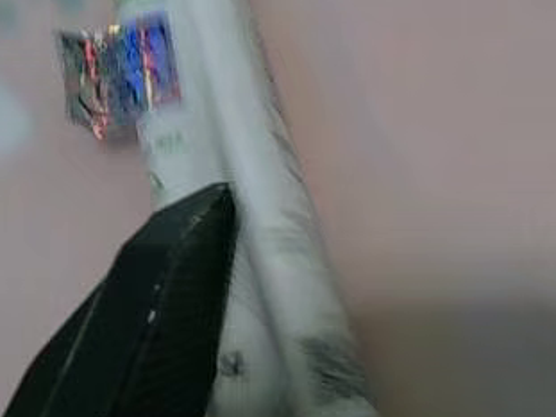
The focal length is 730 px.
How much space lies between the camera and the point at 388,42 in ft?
0.43

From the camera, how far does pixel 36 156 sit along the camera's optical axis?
0.457ft

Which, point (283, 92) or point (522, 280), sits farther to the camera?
point (283, 92)

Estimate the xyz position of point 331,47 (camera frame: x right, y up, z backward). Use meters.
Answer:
(0.010, 0.031, -0.135)

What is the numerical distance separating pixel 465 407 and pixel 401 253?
0.080ft

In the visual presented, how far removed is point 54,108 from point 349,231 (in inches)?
2.56

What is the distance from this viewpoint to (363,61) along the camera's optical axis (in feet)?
0.43

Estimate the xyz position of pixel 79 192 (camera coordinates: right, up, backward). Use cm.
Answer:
(-3.4, 0.3, -13.3)

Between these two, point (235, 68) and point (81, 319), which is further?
point (235, 68)

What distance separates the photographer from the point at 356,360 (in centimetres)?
9.7

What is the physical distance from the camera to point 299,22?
14.2 centimetres

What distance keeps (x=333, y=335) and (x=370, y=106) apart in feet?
0.15

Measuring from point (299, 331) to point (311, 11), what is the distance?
71 millimetres

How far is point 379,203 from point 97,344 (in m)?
0.05

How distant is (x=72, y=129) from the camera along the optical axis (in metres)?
0.14

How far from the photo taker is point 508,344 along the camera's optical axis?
10.2 cm

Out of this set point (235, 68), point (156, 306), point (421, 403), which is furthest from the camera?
point (235, 68)

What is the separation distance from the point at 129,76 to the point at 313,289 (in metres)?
0.06

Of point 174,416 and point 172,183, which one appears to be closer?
point 174,416

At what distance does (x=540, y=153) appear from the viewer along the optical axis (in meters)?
0.11

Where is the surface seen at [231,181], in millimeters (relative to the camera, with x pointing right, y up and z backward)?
(-7, 4, -114)

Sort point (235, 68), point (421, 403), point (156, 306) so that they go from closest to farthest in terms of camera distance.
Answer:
point (156, 306)
point (421, 403)
point (235, 68)

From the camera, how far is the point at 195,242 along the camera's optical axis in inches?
3.67
